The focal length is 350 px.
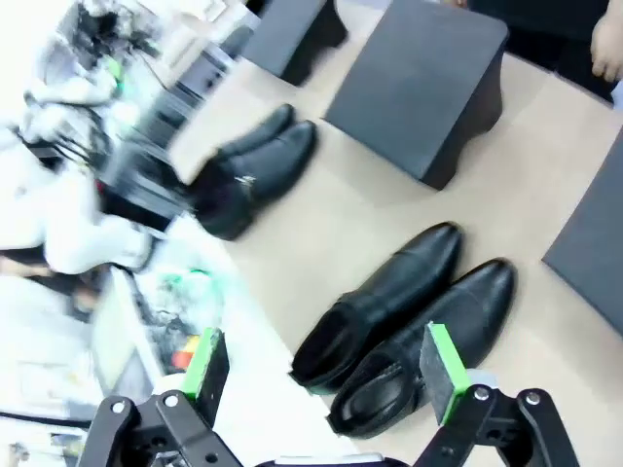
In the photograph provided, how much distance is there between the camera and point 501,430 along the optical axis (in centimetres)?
8.6

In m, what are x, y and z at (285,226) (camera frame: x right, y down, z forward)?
(-0.045, -0.025, 0.593)

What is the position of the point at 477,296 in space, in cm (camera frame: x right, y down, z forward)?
(17.9, 6.0, 35.1)

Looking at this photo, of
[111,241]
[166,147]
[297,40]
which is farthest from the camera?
[166,147]

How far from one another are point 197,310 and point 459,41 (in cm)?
81.7

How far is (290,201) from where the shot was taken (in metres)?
0.60

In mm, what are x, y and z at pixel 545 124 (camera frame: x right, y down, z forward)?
(323, -162, 395)

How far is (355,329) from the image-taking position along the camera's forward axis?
0.37 m

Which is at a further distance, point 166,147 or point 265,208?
point 166,147

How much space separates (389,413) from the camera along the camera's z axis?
1.052ft

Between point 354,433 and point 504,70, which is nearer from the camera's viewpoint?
point 354,433

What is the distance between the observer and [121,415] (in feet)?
0.27

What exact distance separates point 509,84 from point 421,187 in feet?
0.73

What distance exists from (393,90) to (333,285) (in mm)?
291

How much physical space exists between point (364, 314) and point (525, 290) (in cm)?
19.5

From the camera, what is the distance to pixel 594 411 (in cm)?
26.4

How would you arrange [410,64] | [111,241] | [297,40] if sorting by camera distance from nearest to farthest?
[410,64] < [297,40] < [111,241]

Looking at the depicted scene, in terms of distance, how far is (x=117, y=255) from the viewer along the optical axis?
0.77 metres

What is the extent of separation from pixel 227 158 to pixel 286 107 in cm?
15.3

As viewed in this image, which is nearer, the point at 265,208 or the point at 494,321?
the point at 494,321

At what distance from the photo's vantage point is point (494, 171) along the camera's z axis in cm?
42.2

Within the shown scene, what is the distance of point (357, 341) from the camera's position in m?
0.36

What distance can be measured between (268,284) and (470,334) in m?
0.34
